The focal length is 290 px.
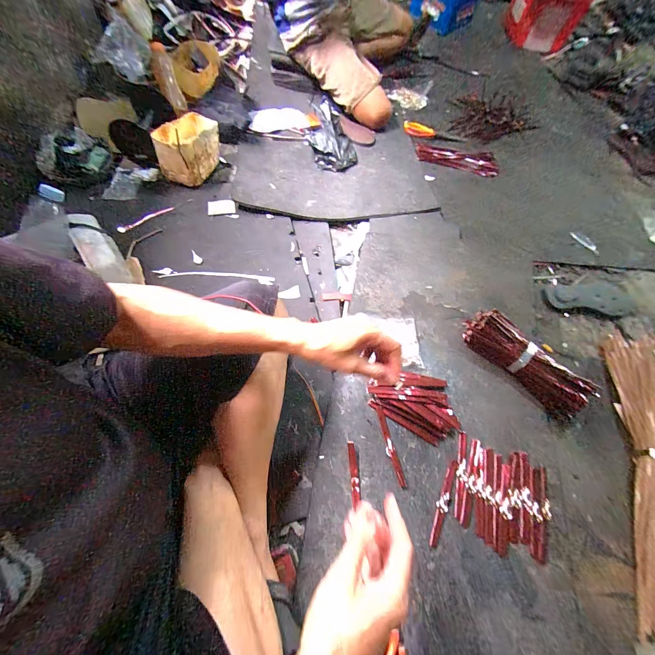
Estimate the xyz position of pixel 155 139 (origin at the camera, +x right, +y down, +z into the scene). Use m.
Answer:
(-0.415, -0.453, 0.702)

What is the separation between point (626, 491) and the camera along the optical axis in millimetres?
537

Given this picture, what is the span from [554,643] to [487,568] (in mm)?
114

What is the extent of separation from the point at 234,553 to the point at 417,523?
0.289 metres

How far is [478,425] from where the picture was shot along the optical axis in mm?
562

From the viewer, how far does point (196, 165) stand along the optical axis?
0.762 m

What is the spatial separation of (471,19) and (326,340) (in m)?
1.783

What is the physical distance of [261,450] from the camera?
0.478 m

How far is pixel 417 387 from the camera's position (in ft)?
1.875

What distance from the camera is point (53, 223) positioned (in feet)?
1.809

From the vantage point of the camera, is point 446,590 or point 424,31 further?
point 424,31

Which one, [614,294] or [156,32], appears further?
[156,32]

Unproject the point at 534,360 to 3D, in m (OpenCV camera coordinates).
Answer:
(0.416, 0.065, 0.584)

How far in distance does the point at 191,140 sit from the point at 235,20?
0.842 m

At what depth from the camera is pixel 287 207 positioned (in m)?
0.830

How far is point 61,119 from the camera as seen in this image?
0.730 m

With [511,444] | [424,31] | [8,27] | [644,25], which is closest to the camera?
[511,444]

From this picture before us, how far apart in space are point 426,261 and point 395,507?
1.974 feet

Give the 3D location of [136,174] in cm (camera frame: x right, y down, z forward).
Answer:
(-53.5, -43.1, 81.6)

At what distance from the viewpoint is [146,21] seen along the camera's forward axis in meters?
0.946

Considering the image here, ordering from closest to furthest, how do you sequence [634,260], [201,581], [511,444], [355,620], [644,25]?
[355,620] < [201,581] < [511,444] < [634,260] < [644,25]

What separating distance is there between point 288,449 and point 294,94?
4.200 ft

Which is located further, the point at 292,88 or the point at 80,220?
the point at 292,88
